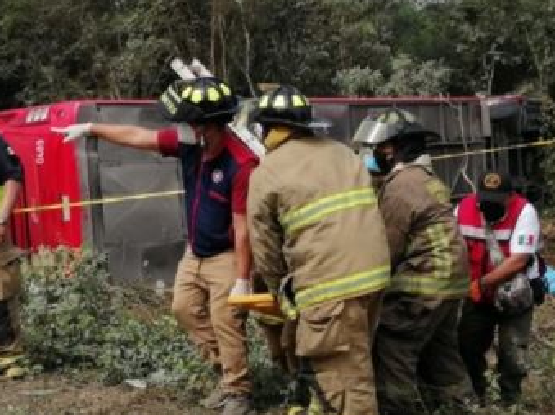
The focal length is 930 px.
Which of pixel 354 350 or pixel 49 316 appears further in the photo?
pixel 49 316

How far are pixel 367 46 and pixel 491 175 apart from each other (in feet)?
38.1

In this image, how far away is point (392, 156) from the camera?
4414mm

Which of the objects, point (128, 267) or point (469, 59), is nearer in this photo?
point (128, 267)

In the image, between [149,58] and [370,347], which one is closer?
[370,347]

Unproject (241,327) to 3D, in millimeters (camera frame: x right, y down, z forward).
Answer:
(-176, 586, 4538)

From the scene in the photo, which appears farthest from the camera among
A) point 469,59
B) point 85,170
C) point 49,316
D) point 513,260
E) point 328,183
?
point 469,59

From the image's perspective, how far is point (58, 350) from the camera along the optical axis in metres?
5.55

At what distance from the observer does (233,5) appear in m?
14.4

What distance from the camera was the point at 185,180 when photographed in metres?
4.69

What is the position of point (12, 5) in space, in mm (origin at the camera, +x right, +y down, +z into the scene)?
(-4208, -3222, 14455)

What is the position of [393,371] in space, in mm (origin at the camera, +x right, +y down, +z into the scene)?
(522, 746, 4295)

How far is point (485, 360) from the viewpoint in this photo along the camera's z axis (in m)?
5.16

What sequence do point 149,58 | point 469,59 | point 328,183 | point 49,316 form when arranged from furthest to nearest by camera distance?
point 469,59 > point 149,58 > point 49,316 > point 328,183

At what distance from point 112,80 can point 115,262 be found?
6175 mm

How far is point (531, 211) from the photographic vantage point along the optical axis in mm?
5013

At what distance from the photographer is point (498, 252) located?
16.3 feet

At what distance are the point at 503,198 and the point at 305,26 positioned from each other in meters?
11.0

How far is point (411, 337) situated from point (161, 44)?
10.4 metres

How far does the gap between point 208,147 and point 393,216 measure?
3.09 feet

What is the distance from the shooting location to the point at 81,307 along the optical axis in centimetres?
634

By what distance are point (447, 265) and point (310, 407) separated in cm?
89

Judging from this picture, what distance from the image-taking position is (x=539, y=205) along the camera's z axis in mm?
14584
